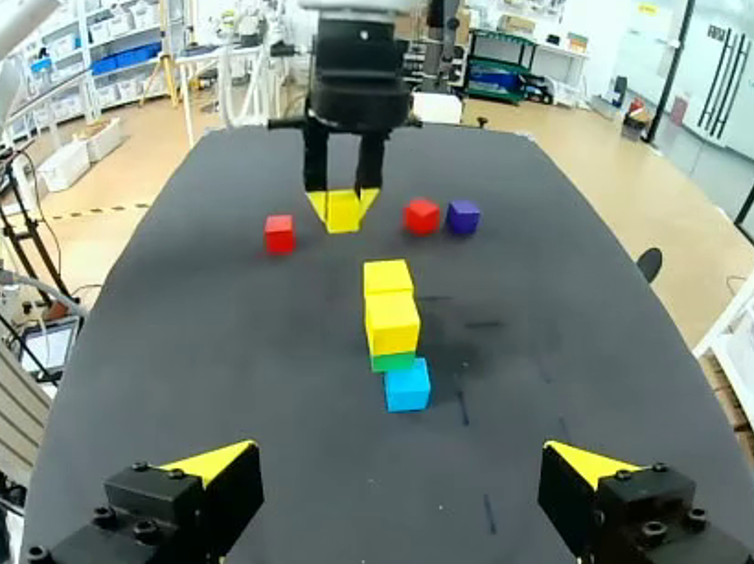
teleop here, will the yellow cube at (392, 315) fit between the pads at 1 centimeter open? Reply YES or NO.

NO.

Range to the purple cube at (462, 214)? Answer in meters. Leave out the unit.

0.450

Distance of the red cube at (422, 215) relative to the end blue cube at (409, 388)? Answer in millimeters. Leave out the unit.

231

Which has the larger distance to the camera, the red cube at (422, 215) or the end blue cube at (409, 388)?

red cube

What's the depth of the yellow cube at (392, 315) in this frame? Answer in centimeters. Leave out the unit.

24.6

